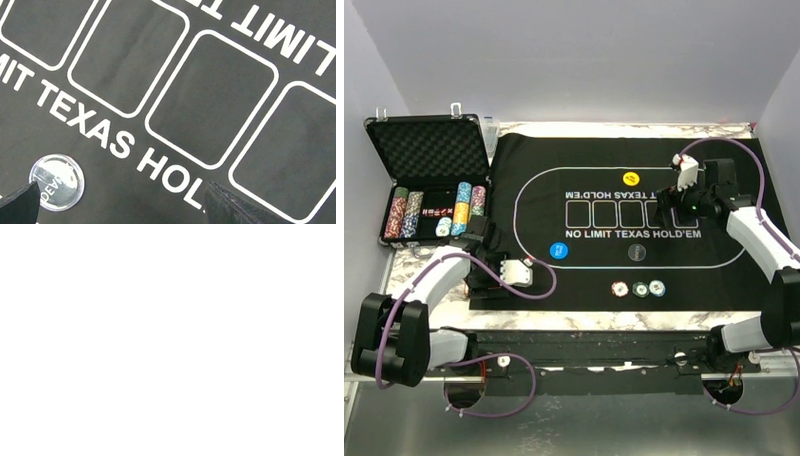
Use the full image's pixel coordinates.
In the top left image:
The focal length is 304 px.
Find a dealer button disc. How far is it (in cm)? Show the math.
Pixel: (56, 183)
Opposite edges: (46, 156), (71, 207)
Span in the image = sqrt((71 - 46)^2 + (207 - 156)^2) = 57 px
Actual span: about 5.0 cm
Depth = focal length * actual span / span in the image = 304 * 5.0 / 57 = 26.7 cm
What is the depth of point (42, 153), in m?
0.269
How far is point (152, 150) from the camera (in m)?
0.250
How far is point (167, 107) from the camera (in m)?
0.245
